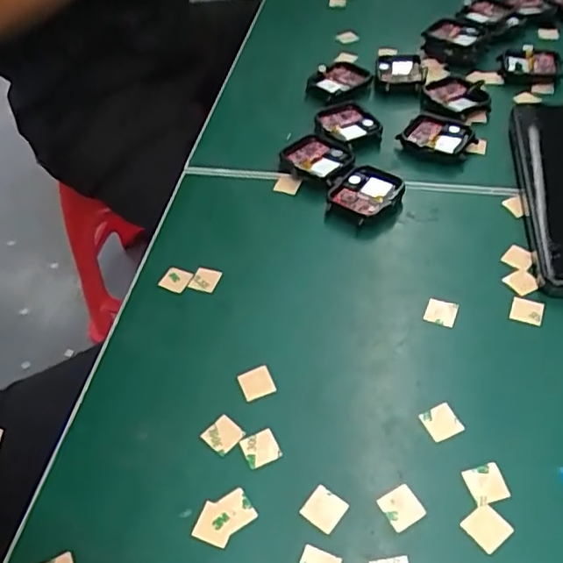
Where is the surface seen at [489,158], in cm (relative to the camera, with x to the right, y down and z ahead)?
(14.4, -8.5, 41.2)

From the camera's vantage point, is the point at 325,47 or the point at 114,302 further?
the point at 114,302

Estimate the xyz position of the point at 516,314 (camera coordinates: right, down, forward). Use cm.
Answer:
(12.3, 1.7, 31.4)

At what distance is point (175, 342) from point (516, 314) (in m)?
0.181

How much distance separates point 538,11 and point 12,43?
603 millimetres

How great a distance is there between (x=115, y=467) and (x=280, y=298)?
122 millimetres

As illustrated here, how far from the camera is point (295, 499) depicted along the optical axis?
0.255m

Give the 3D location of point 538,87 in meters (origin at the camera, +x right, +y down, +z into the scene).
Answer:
(0.194, -0.147, 0.451)

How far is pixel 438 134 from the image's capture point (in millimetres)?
411

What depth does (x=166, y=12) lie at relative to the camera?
0.767 metres

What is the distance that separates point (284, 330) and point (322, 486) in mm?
88

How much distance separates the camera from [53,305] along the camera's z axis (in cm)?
141.0

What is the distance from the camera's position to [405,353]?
0.991ft

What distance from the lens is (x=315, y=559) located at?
23.8cm

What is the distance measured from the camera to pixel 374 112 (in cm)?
43.6

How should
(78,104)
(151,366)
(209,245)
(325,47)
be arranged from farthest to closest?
(78,104), (325,47), (209,245), (151,366)

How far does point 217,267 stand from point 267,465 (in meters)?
0.128

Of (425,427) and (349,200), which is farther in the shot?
(349,200)

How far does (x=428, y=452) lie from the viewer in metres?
0.267

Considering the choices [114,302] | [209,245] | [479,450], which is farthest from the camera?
[114,302]

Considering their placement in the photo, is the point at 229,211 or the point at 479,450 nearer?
the point at 479,450

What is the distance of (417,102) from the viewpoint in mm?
451
